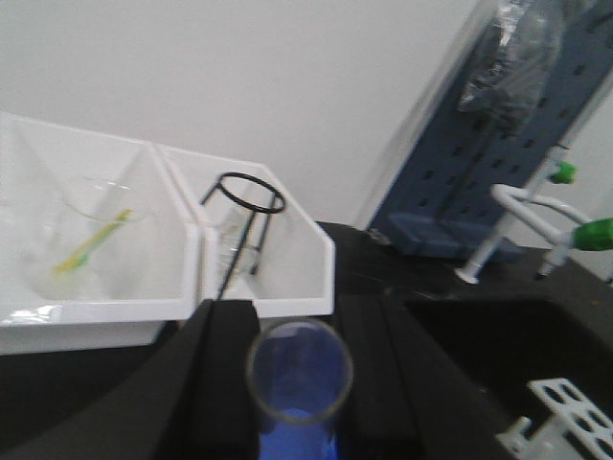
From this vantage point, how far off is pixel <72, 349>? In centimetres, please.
Looks like 38.4 cm.
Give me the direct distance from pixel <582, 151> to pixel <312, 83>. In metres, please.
It comes to 0.822 m.
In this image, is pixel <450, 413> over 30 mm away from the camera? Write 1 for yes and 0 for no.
1
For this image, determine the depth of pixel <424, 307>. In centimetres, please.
Somewhere near 72.3 cm.
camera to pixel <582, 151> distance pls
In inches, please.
Somewhere near 44.8 in.
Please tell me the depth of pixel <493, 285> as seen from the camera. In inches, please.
I'd estimate 36.0 in.
